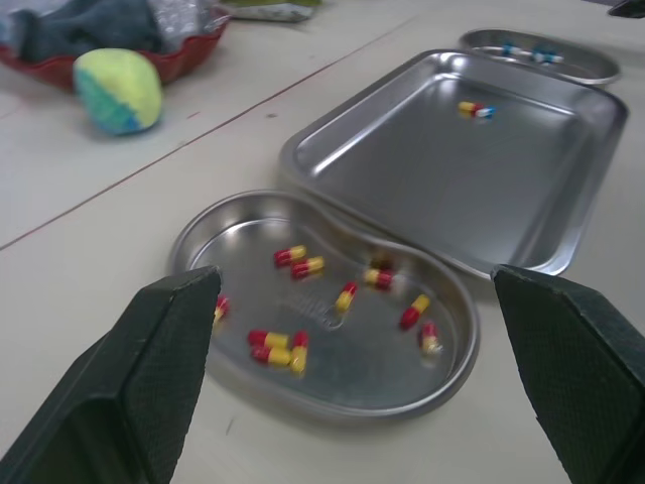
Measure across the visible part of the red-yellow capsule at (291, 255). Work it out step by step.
Physical size: about 2.1 cm
Edges: (274, 260), (306, 251)
Size in pixels = sqrt((306 - 274)^2 + (260 - 251)^2) = 33 px
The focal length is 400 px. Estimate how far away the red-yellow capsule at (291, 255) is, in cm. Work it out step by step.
Distance from the camera = focal length * physical size / size in pixels = 400 * 2.1 / 33 = 25.5 cm
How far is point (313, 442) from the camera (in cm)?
17.4
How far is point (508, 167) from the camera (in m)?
0.331
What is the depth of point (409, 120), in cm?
38.1
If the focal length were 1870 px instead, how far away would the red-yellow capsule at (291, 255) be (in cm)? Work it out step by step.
Distance from the camera = focal length * physical size / size in pixels = 1870 * 2.1 / 33 = 119.0 cm
